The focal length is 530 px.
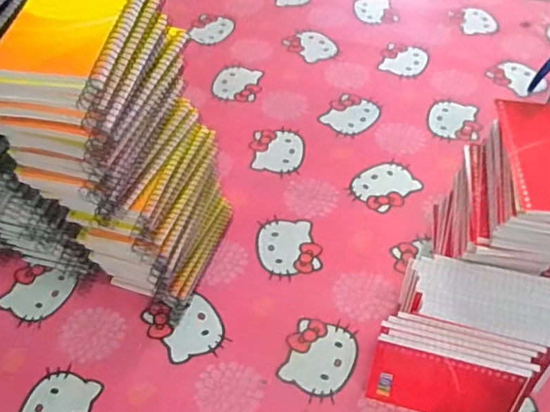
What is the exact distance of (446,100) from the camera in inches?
30.37

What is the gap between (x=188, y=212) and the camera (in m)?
0.539

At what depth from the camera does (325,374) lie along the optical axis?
0.514m

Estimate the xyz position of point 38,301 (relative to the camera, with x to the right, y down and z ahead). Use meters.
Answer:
(-0.256, 0.107, 0.592)

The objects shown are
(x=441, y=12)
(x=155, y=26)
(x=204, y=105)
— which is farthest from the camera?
(x=441, y=12)

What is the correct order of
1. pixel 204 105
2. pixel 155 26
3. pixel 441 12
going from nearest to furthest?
1. pixel 155 26
2. pixel 204 105
3. pixel 441 12

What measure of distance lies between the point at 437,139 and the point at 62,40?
0.483m

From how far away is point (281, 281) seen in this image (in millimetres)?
592

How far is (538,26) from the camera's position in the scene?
0.883 m

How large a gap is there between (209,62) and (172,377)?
521mm

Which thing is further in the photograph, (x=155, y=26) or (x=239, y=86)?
(x=239, y=86)

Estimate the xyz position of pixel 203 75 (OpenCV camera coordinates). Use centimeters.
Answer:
(-10.5, -19.3, 84.7)

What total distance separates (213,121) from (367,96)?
22.4 centimetres

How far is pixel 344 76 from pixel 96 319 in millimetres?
498

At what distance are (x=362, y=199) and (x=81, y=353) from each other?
1.197 ft

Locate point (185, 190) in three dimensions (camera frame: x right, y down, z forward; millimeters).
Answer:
(-85, -12, 531)

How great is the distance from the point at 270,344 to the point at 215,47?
20.87 inches

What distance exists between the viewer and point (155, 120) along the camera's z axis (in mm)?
466

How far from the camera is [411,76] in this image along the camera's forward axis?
31.97 inches

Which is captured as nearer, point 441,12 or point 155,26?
point 155,26

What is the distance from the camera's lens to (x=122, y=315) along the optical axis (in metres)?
0.573

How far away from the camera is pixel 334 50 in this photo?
87.3cm
